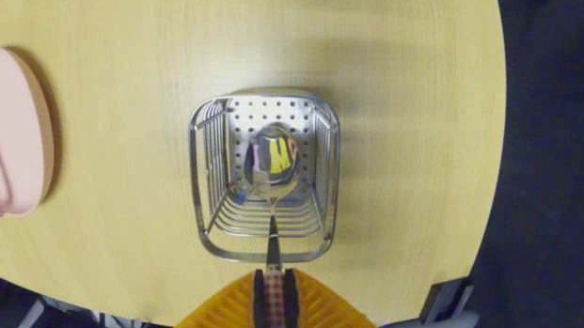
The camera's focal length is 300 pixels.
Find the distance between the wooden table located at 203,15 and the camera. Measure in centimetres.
About 21.4 centimetres.
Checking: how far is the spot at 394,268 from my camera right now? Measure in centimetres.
About 28.7 centimetres.
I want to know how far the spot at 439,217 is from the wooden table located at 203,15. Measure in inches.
About 12.0 inches.
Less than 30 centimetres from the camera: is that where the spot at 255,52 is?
Yes.
